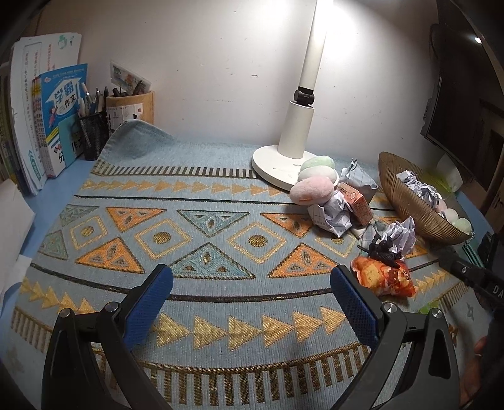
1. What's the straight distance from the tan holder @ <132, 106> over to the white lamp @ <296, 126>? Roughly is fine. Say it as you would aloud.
twenty-eight centimetres
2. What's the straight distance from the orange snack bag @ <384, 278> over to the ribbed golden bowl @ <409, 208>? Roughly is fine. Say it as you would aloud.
fifteen centimetres
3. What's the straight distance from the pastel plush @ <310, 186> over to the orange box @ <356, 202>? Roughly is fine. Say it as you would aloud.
six centimetres
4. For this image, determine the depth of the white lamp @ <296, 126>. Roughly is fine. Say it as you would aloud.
thirty centimetres
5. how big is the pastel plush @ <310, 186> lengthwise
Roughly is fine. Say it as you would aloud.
five centimetres
